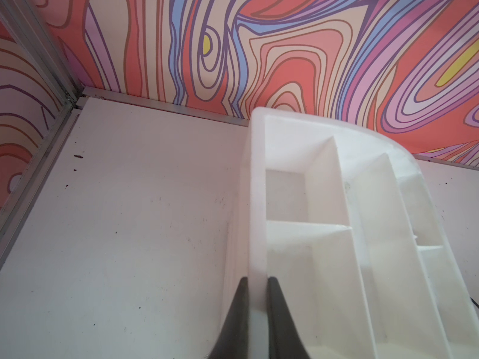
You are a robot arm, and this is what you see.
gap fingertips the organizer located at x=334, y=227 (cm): 6.0
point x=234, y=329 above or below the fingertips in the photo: below
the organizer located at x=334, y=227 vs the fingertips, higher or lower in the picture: higher
